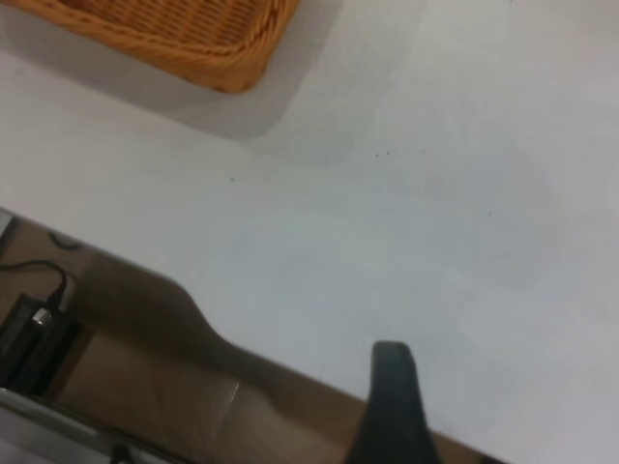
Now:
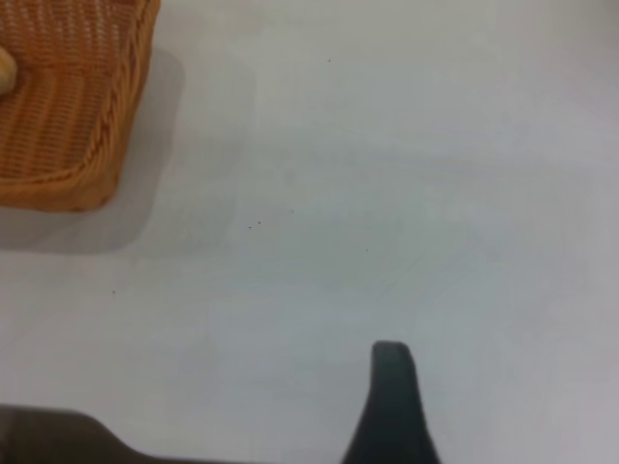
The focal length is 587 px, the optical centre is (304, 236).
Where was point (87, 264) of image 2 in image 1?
[213, 145]
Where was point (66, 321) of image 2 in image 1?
[181, 193]
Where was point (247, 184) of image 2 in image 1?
[387, 110]
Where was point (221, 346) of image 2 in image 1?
[317, 262]
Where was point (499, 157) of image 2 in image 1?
out of view
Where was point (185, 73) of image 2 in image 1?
out of view
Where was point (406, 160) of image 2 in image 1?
[561, 133]
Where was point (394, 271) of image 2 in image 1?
[511, 243]
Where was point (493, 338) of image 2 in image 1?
[592, 342]
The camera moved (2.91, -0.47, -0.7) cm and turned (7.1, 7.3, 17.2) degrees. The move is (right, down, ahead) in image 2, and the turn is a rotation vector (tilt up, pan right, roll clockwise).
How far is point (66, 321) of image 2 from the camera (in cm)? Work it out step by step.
Match in image 1: (181, 193)
Lens distortion: small
Corrected for the turn = (181, 193) rotated by (-7.1, -7.3, -17.2) degrees = (104, 316)
Shift in x = 104 - 66 = 38 px
Pixels from centre = 104 - 304 = -200 px
Depth = (focal length * move right - pixels from centre * move ahead) / shift = (587 * 2.91 - (-200) * (-0.7)) / 38 = (1708.17 - 140) / 38 = 1568.17 / 38 = 41.3 cm
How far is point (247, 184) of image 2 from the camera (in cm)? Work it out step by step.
Match in image 1: (387, 110)
Lens distortion: small
Corrected for the turn = (387, 110) rotated by (-7.1, -7.3, -17.2) degrees = (283, 177)
Shift in x = 283 - 247 = 36 px
Pixels from centre = 283 - 304 = -21 px
Depth = (focal length * move right - pixels from centre * move ahead) / shift = (587 * 2.91 - (-21) * (-0.7)) / 36 = (1708.17 - 14.7) / 36 = 1693.47 / 36 = 47.0 cm
